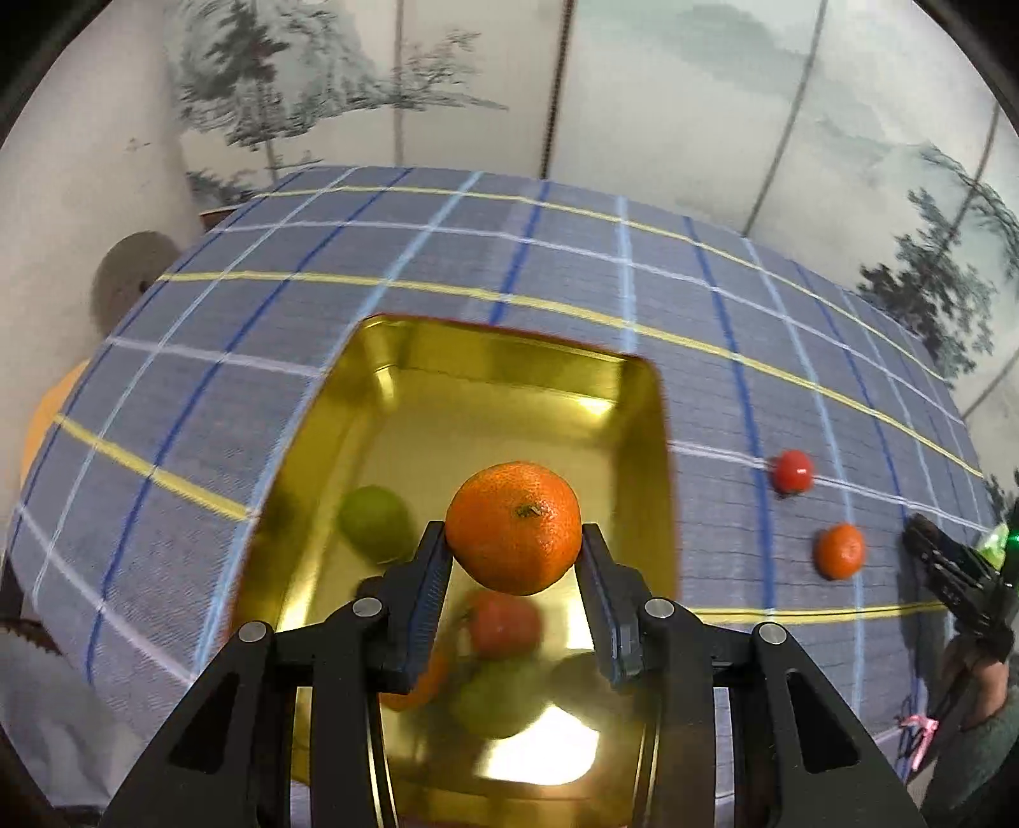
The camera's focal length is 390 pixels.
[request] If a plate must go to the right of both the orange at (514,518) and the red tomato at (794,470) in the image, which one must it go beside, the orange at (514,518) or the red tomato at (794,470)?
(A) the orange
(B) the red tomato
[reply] B
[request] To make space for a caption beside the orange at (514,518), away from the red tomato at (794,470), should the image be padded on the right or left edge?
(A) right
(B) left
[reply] B
